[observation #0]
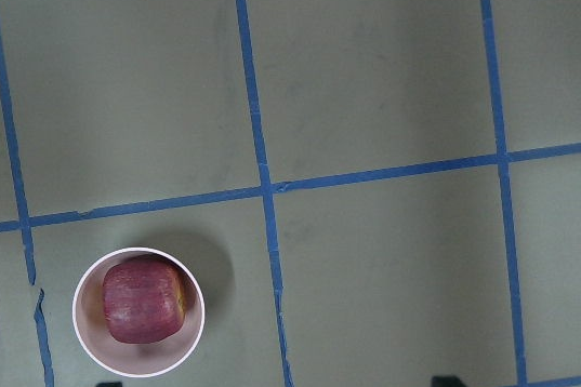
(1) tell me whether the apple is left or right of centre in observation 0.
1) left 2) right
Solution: 1
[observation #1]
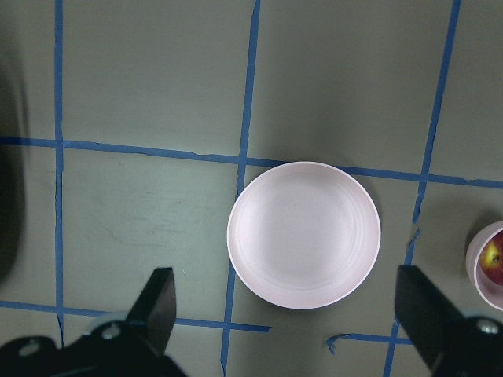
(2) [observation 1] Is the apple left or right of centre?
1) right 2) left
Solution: 1
